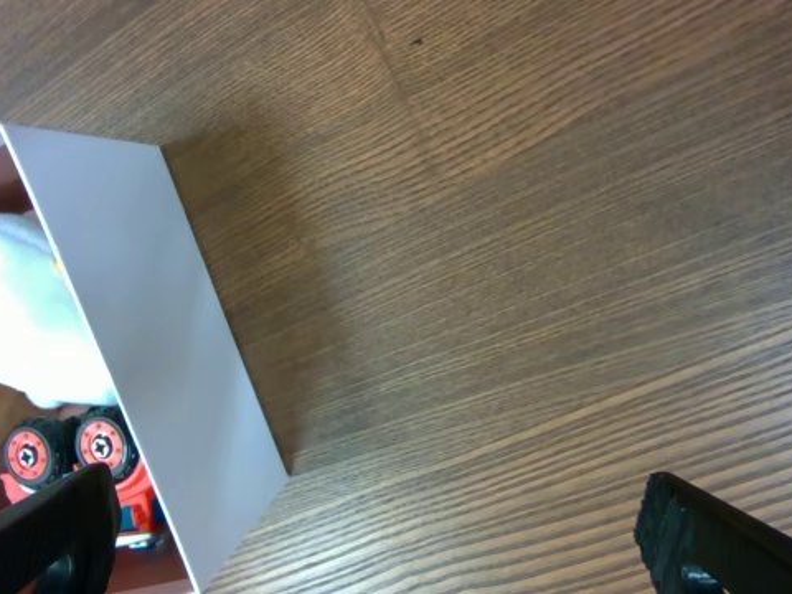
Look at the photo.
gripper pushed 27 cm where it points... still short of the red toy truck located at 50,446? (Y/N)
N

For the next grasp on the red toy truck located at 50,446, shift left or shift right? Use a full sentence.
Aligning the TCP with the red toy truck located at 50,446 requires a shift to the left.

